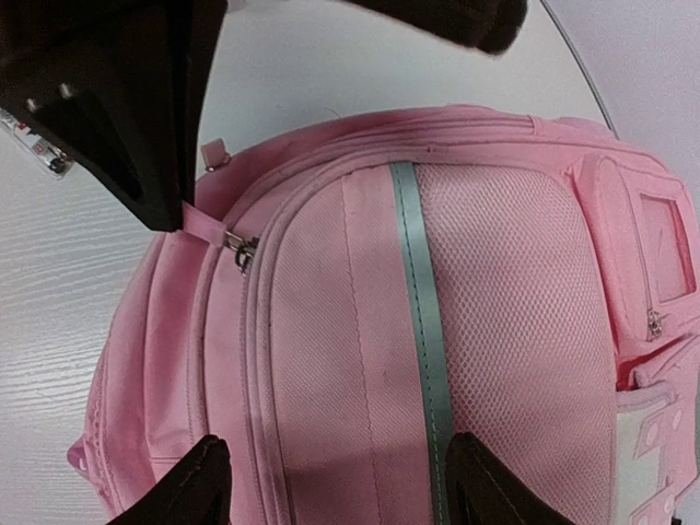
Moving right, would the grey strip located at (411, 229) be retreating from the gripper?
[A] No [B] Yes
B
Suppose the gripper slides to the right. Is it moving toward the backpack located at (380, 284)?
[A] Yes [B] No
A
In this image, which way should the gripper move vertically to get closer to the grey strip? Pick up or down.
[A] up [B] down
A
